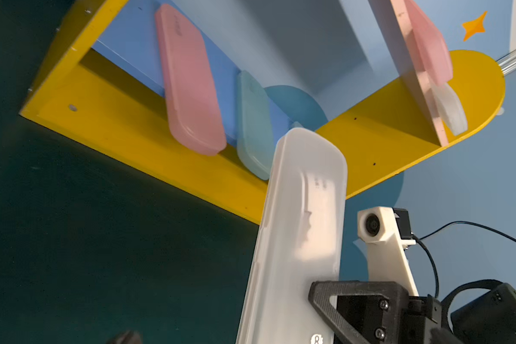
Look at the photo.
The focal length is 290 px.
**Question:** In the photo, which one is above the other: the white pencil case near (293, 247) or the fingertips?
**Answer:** the white pencil case near (293, 247)

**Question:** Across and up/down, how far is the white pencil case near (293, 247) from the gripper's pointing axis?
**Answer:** 0.6 centimeters right, 6.5 centimeters down

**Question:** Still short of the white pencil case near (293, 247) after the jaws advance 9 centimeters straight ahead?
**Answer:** yes

